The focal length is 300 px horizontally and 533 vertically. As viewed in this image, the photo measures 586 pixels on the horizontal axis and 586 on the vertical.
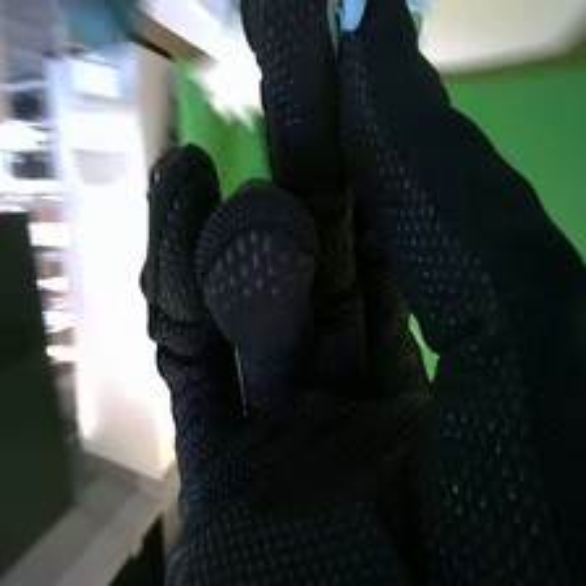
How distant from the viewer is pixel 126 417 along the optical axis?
3109 millimetres

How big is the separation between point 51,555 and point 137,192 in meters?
2.060

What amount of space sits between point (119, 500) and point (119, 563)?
0.476m

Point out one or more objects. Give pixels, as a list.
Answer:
- light blue flower (351, 14)

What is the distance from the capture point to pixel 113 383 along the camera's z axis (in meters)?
3.105

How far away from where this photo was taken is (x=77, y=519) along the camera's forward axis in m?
2.953

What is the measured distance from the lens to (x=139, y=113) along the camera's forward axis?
266.2 centimetres

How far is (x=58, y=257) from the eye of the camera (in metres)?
3.114

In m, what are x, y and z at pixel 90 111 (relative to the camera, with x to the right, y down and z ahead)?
(-1.831, -0.898, 2.607)

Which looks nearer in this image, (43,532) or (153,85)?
(43,532)

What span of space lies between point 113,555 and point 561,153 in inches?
138.16

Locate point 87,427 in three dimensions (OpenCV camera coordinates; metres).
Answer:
(-2.310, 0.857, 3.249)

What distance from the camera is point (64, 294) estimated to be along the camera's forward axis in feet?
10.333

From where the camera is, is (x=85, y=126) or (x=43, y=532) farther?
(x=85, y=126)

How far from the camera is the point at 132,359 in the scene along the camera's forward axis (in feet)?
9.941

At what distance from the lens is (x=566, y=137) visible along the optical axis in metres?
0.611

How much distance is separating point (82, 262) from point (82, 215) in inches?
10.86
